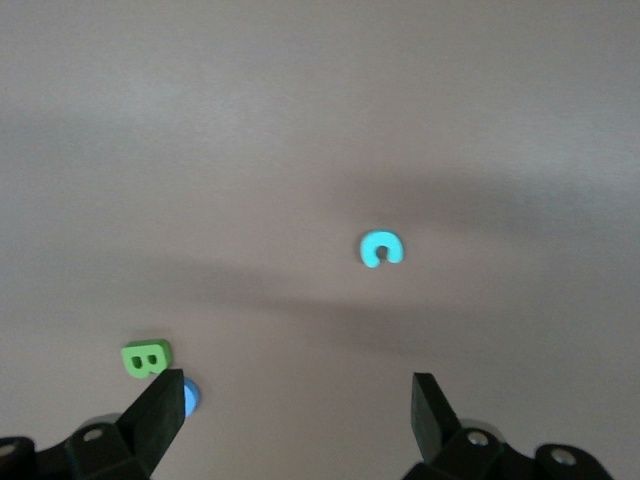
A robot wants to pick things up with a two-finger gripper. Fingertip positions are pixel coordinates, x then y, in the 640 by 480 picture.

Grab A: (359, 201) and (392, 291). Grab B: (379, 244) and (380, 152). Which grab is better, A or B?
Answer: A

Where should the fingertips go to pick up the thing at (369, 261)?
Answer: [[345, 257], [414, 232]]

